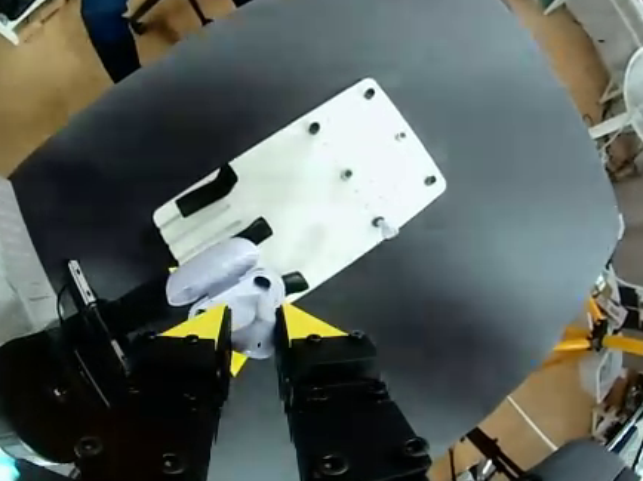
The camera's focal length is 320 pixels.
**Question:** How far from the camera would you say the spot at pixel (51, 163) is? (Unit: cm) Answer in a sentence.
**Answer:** The spot at pixel (51, 163) appears at a camera distance of 28.5 cm.

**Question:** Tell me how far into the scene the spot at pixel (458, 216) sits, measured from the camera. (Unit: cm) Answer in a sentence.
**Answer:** The spot at pixel (458, 216) lies at roughly 35.5 cm from the camera.

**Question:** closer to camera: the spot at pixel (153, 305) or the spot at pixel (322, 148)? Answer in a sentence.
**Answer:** Of the spot at pixel (322, 148) and the spot at pixel (153, 305), the one nearer the lens is the spot at pixel (153, 305).

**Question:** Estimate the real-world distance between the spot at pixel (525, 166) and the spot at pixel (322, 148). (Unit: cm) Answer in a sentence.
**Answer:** Between the spot at pixel (525, 166) and the spot at pixel (322, 148), the distance is 30.0 cm.

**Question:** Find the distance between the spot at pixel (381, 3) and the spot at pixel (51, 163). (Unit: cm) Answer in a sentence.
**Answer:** The vector from the spot at pixel (381, 3) to the spot at pixel (51, 163) has a length of 50.8 cm.

